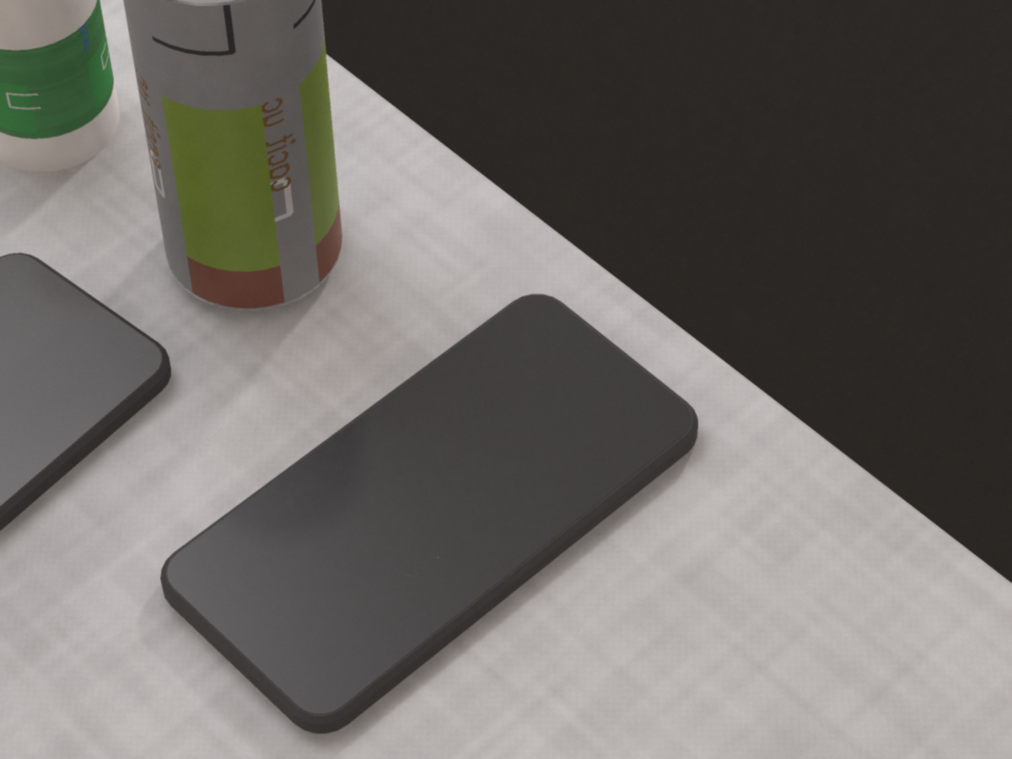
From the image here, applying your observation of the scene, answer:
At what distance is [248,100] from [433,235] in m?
0.108

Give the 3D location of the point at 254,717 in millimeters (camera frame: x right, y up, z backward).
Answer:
(-67, -90, -745)

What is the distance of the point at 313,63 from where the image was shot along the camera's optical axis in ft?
2.513

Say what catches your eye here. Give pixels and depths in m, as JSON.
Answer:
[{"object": "phone", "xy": [427, 511], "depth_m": 0.776}]

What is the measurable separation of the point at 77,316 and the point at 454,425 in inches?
4.65

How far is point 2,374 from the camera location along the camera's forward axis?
0.807 meters

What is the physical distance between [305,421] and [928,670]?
0.191 m

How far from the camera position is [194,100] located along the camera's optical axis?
0.757 meters

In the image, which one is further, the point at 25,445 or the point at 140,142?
the point at 140,142

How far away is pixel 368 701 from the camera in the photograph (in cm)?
74.3

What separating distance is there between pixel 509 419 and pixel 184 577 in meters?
0.103

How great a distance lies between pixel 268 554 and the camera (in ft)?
2.518

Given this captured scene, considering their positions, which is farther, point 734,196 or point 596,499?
point 734,196

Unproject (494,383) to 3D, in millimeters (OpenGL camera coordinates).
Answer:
(-3, -1, -803)

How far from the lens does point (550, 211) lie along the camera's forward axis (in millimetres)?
1264

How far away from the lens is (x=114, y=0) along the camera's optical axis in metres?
0.912

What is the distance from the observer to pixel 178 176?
2.581 feet

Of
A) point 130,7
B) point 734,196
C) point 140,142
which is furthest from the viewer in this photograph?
point 734,196
